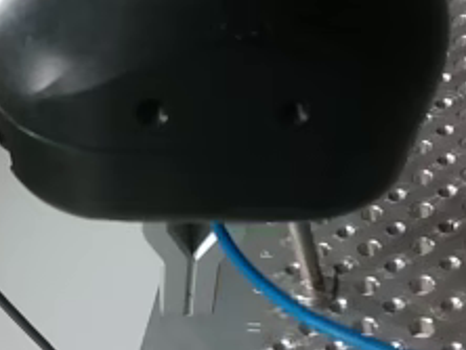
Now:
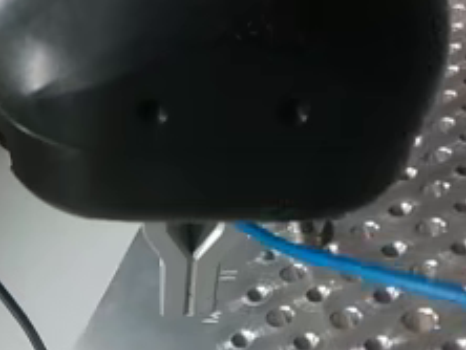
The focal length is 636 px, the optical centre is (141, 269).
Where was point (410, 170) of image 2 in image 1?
[398, 224]
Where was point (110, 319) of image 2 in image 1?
out of view
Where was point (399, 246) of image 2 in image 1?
[398, 301]
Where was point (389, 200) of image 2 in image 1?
[384, 255]
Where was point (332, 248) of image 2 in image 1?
[341, 302]
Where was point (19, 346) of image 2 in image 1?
out of view
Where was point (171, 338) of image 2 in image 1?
out of view
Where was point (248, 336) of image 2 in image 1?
out of view
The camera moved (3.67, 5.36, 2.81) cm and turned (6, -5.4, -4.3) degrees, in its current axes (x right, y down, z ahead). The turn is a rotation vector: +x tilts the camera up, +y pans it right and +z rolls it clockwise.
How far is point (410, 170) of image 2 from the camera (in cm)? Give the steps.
In image 1: (398, 224)
Lens distortion: small
With the camera's turn undone = (398, 224) rotated by (-6, 5.4, 4.3) degrees = (471, 313)
Disparity in y = 313 − 170 = 143 px
Pixels from centre = 313 − 269 = 44 px
Depth = (focal length × move down − pixels from centre × move ahead) ÷ disparity = (636 × 5.36 − 44 × 2.81) ÷ 143 = (3408.96 − 123.64) ÷ 143 = 3285.32 ÷ 143 = 23.0 cm
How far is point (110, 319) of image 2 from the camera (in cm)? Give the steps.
In image 1: out of view, so can't triangulate
Depth by eye ≈ 23.1 cm
